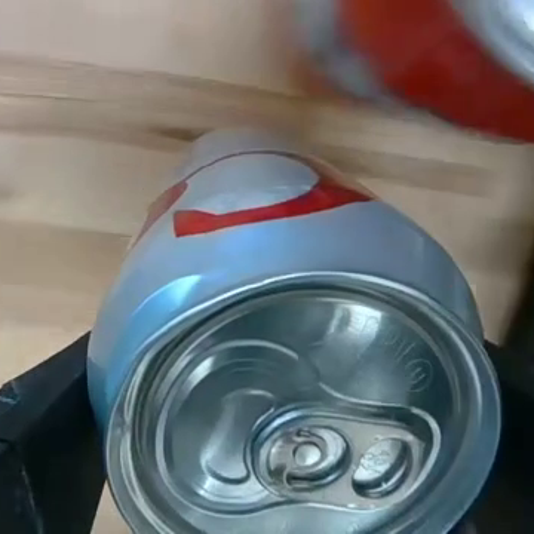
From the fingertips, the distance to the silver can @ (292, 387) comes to 4 centimeters.
